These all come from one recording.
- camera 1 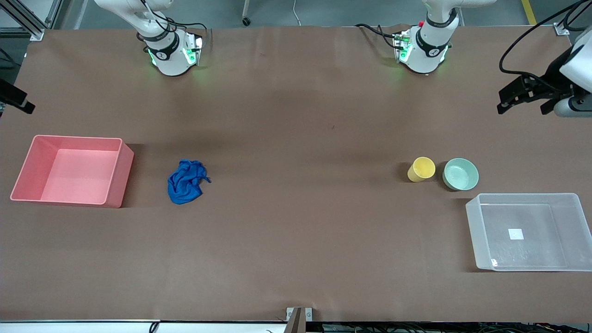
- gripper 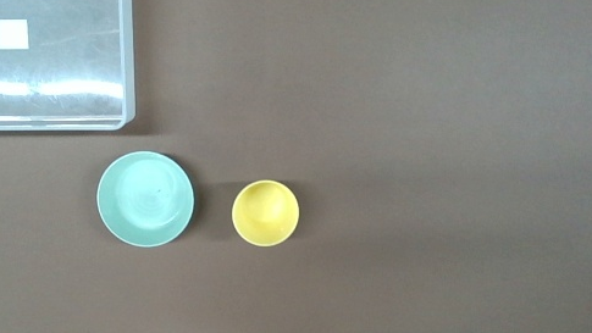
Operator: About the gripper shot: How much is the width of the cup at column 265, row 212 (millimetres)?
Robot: 83 millimetres.
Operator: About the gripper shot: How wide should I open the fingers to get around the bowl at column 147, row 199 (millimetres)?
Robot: 124 millimetres.
